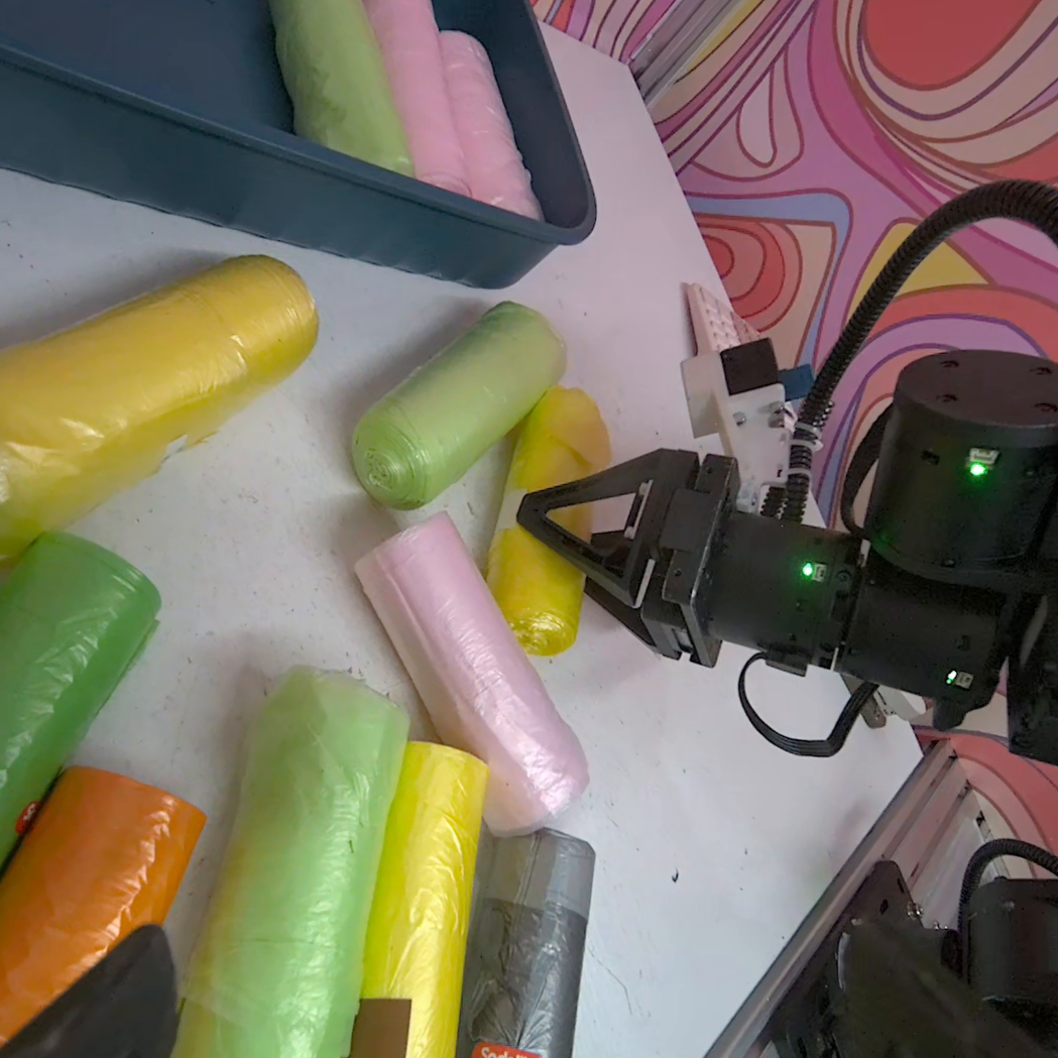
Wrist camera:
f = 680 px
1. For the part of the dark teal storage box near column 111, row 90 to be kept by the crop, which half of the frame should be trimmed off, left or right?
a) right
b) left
a
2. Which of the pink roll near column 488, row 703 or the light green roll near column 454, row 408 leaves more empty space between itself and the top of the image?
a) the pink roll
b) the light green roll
a
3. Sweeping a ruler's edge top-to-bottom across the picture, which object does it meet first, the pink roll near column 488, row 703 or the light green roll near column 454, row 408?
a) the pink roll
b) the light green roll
b
